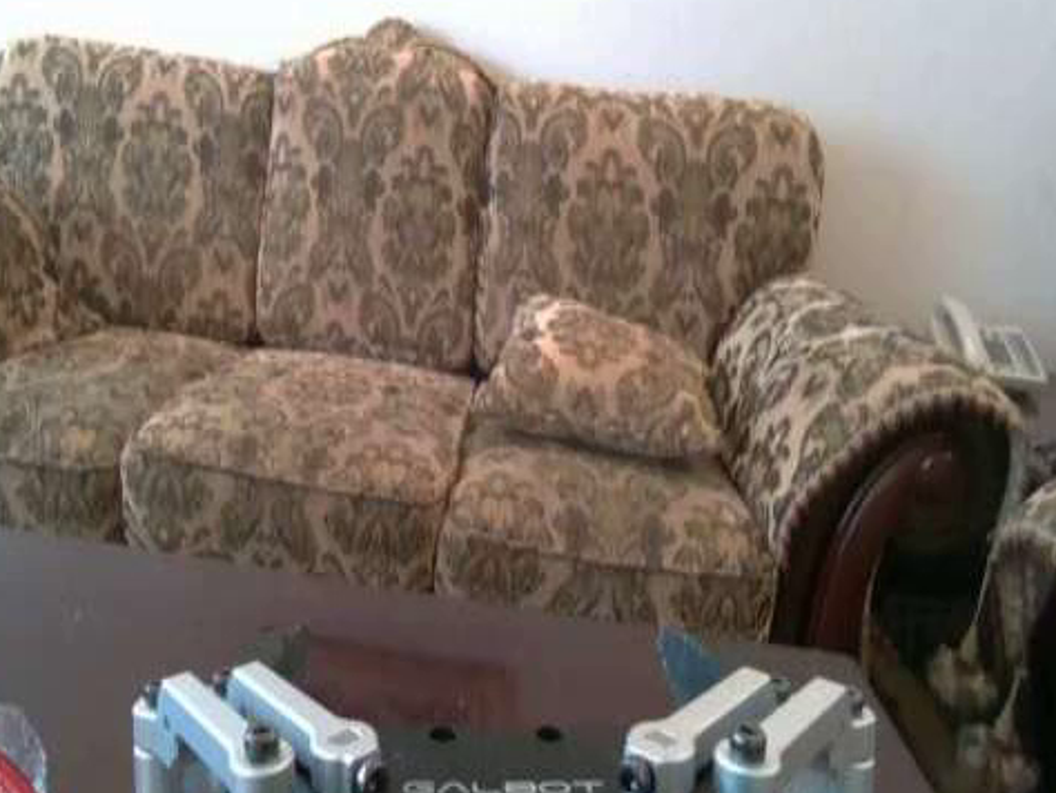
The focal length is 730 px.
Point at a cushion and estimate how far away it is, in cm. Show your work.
Position in the image: (308, 462)
Opposite edges: (139, 433), (449, 485)
Size in pixels = sqrt((449 - 139)^2 + (485 - 433)^2) = 314 px
Actual size ≈ 54.4 cm
Distance from the camera = focal length * actual size / size in pixels = 730 * 54.4 / 314 = 126.5 cm
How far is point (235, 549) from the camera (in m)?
1.215
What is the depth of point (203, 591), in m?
0.809
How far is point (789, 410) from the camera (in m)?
1.210
